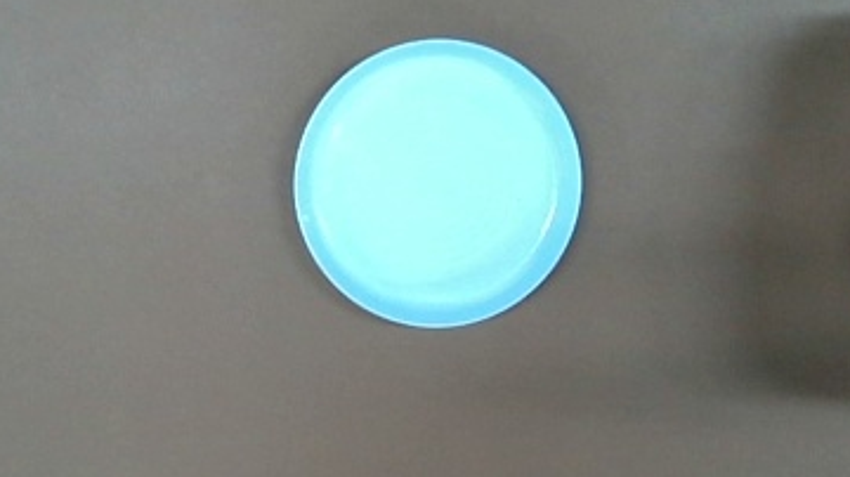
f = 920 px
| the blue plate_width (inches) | 7.3 |
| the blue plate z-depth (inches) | 23.7 |
